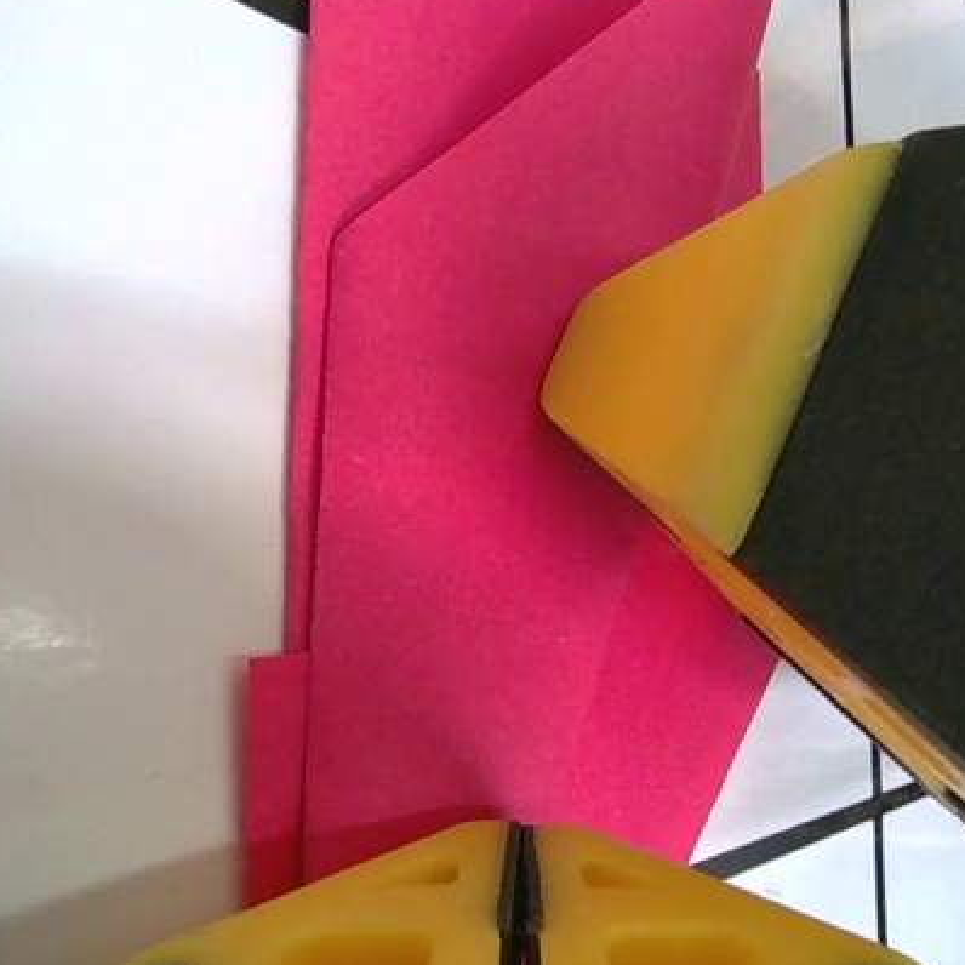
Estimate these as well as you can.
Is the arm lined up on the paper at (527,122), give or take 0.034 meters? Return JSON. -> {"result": false}
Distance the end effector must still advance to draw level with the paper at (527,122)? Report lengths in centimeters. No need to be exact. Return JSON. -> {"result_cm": 5}
